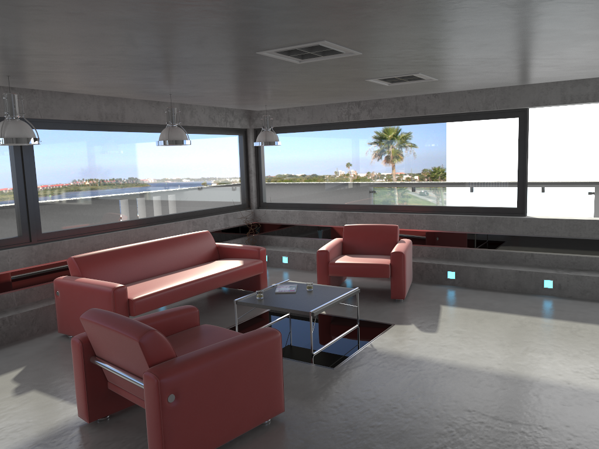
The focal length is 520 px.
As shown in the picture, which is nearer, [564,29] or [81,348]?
[564,29]

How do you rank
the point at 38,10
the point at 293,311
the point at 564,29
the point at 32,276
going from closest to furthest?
the point at 38,10
the point at 564,29
the point at 293,311
the point at 32,276

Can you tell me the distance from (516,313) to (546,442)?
9.49 feet

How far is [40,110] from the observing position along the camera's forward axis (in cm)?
615

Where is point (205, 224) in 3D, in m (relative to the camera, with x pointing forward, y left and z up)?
(8.60, 1.57, 0.00)

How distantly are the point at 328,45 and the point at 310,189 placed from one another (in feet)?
18.6

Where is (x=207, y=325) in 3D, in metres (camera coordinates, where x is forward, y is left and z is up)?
(4.37, 0.77, -0.85)

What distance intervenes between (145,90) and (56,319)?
9.47 ft

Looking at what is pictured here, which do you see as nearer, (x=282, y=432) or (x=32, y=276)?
(x=282, y=432)

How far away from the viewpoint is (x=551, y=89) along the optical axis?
268 inches

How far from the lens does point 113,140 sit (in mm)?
7196

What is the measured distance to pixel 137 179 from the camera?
757cm

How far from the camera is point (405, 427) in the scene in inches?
142

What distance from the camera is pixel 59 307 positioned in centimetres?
570

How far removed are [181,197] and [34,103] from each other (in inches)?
108

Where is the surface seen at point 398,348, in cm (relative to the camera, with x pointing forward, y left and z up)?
(508, -97, -122)

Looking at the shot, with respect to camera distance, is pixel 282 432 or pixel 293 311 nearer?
pixel 282 432

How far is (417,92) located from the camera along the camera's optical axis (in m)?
6.35

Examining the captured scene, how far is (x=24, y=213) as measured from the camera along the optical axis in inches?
241

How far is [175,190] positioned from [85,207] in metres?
1.62

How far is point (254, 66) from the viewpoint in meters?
4.23

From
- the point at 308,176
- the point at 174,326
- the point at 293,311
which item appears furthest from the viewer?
the point at 308,176

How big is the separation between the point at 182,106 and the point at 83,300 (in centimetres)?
376
